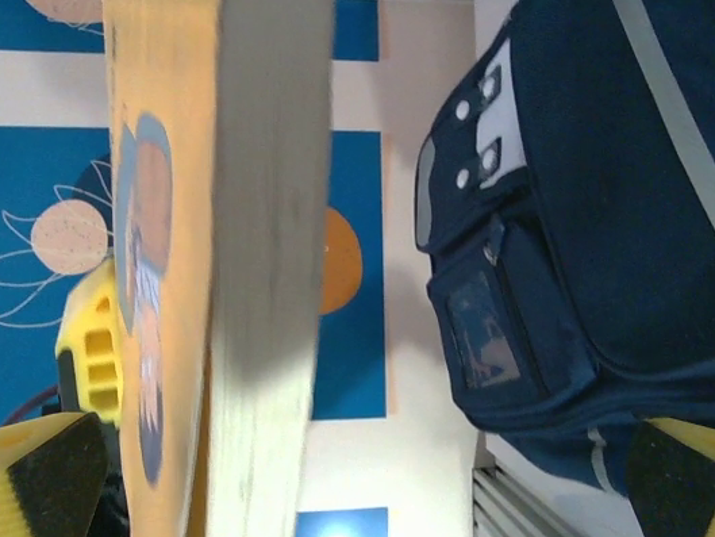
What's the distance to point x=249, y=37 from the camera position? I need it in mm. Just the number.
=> 60
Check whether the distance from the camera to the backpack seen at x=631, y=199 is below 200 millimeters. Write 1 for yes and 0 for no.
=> 0
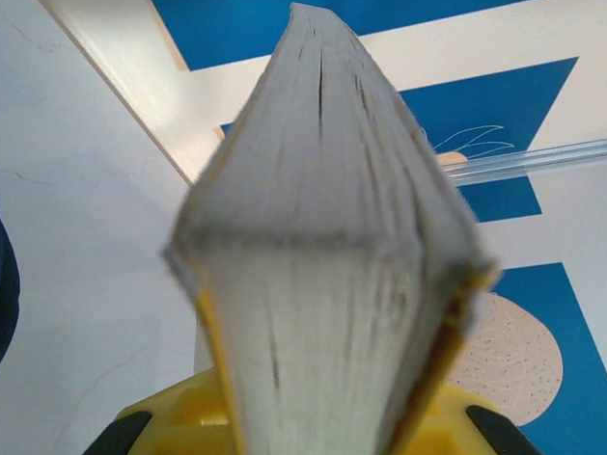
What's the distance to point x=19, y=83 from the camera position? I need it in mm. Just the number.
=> 410
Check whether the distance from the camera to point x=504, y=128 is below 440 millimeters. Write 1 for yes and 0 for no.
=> 0
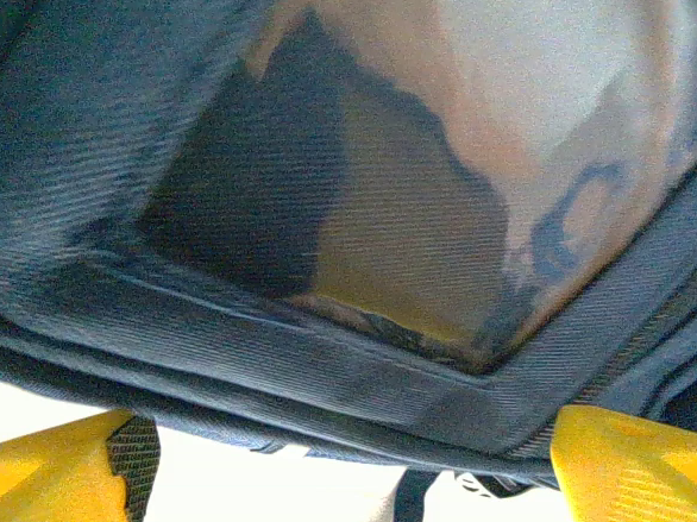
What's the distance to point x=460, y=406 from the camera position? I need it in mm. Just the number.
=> 114
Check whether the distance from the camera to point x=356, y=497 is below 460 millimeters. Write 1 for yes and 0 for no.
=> 1
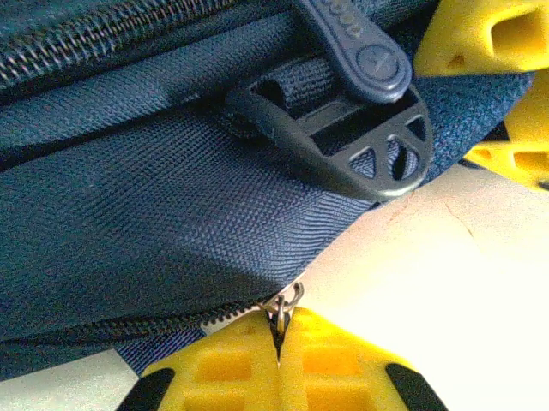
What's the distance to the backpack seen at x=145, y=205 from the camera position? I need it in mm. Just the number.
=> 71
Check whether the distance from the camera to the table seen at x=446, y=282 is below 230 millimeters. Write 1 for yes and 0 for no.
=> 1
